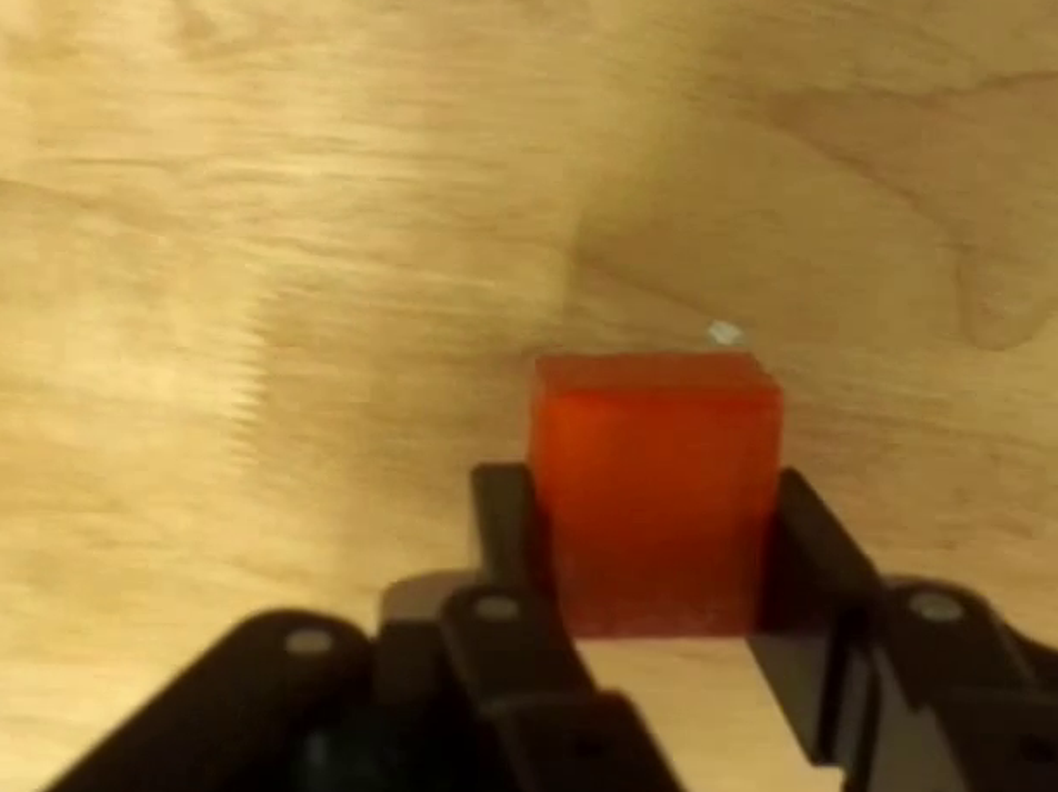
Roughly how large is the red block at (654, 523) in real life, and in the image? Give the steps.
Real size ≈ 3.6 cm
Edges: (654, 354), (654, 635)
Size in the image = 635 - 354 = 281 px
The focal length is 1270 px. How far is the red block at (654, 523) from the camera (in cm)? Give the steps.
Distance from the camera = focal length × real size / size in the image = 1270 × 3.6 / 281 = 16.3 cm
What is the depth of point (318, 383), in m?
0.25
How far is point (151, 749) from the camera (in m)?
0.10
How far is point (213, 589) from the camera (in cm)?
26.9
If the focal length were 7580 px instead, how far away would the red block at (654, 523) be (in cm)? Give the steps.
Distance from the camera = focal length × real size / size in the image = 7580 × 3.6 / 281 = 97.1 cm
